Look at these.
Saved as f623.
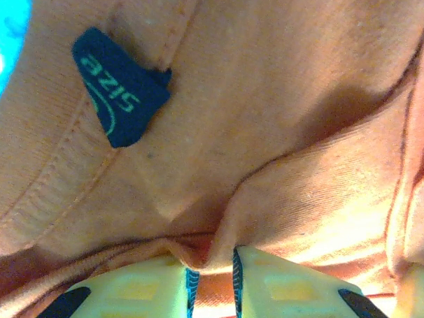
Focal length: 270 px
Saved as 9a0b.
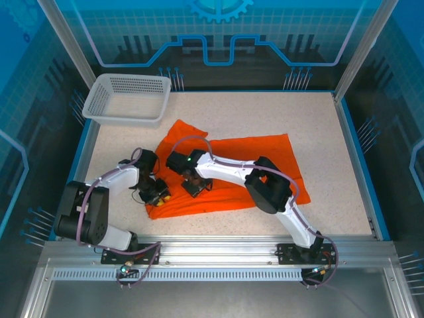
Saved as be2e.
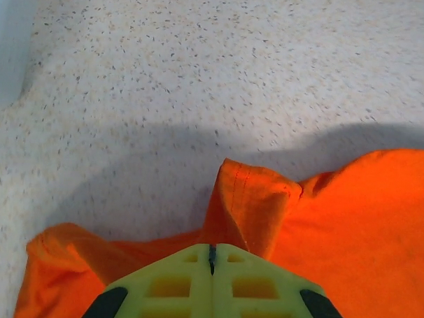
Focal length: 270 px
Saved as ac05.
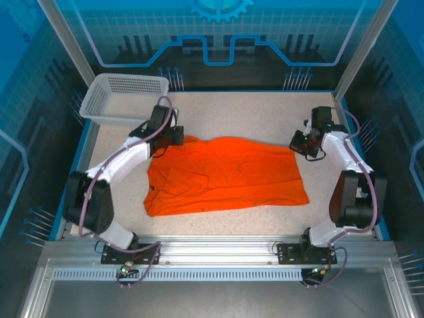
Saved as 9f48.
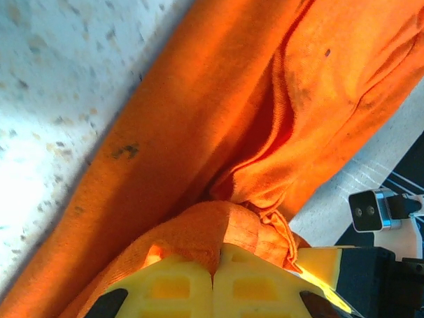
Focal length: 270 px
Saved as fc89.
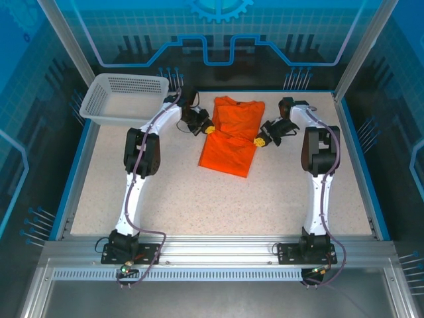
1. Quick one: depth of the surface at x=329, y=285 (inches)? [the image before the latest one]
9.1 inches
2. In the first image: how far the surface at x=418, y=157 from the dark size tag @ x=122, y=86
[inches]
3.2 inches
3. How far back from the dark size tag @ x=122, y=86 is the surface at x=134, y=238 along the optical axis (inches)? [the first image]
1.1 inches
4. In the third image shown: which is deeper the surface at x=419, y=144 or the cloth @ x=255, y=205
The surface at x=419, y=144
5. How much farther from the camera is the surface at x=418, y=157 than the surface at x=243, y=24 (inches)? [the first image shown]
1.1 inches
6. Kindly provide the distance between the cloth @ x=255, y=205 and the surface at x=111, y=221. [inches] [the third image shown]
4.7 inches
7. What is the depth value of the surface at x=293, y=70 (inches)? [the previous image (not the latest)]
5.9 inches
